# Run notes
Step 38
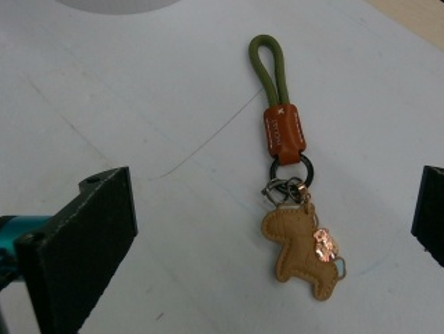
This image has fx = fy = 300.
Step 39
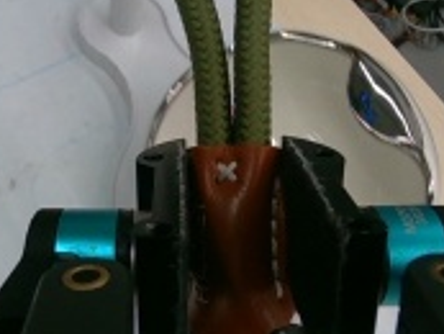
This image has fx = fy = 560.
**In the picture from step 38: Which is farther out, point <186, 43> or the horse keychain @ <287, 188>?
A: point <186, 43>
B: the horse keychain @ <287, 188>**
A

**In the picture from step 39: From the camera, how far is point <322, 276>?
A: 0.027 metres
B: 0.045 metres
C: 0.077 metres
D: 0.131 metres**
C

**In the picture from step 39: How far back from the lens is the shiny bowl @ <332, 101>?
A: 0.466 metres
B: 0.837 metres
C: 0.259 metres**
C

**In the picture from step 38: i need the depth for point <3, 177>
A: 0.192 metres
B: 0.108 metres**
A

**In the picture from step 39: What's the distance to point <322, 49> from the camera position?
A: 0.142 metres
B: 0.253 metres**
B

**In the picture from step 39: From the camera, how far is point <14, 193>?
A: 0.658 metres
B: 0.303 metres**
B

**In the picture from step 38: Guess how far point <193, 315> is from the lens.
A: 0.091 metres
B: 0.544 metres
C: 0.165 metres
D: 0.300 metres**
C

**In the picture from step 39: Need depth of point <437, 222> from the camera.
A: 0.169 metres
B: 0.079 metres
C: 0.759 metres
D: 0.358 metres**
B

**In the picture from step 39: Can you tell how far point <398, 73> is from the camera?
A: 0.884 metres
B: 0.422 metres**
B

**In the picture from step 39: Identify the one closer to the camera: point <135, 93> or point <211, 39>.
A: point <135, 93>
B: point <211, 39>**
B

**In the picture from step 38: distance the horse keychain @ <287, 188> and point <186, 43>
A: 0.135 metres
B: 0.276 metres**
A

